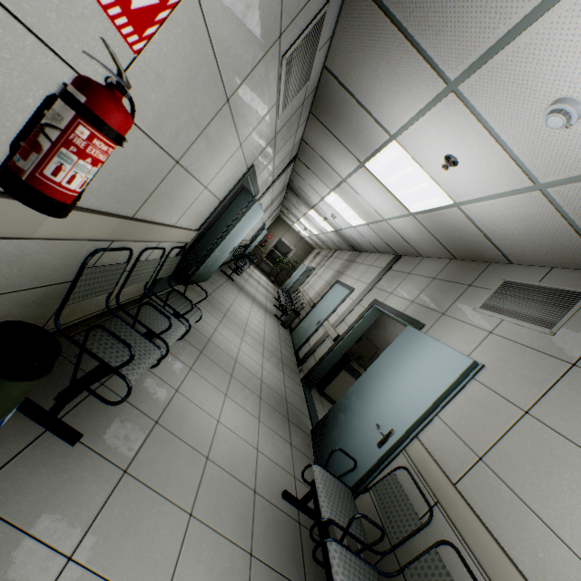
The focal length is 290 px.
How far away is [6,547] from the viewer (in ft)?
3.85

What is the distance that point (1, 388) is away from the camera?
114 cm

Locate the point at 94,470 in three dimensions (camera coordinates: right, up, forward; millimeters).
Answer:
(-1113, -1025, 1652)

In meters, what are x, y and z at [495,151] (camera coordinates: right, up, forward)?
(1.56, 1.07, 2.22)

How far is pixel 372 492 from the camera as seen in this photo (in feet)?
9.01

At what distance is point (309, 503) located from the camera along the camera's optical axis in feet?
9.23

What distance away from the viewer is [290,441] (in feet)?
11.6

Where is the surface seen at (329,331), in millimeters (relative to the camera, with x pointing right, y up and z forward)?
(855, -895, 6293)

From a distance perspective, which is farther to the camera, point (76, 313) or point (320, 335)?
point (320, 335)

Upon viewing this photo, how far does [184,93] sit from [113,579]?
89.7 inches

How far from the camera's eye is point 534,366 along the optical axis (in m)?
2.36

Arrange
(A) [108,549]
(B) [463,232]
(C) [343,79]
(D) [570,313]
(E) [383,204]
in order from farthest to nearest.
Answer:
(E) [383,204]
(B) [463,232]
(C) [343,79]
(D) [570,313]
(A) [108,549]

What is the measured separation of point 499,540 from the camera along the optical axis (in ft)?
5.88

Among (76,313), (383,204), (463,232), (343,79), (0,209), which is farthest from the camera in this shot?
(383,204)

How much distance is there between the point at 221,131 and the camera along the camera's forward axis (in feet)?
6.62

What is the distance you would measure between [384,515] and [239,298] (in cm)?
609

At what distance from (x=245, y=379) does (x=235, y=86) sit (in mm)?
3363

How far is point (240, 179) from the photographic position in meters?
3.40

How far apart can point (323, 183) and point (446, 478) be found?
5264mm

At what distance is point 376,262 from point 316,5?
5.75 m

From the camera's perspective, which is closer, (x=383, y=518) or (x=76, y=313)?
(x=76, y=313)

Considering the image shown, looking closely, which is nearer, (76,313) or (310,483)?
(76,313)

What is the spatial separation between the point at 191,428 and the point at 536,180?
3.37m
